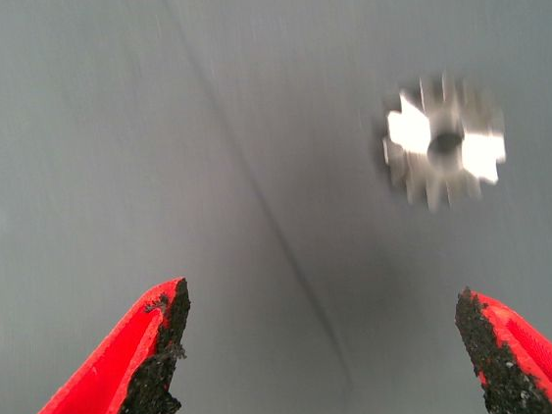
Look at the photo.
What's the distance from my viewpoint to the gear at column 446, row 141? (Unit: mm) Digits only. 183
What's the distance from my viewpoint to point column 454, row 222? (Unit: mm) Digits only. 195
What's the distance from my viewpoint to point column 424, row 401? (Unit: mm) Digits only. 221
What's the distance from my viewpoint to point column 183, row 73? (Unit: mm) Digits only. 179
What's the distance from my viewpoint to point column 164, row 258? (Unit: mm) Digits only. 204
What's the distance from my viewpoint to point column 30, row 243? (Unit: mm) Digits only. 204
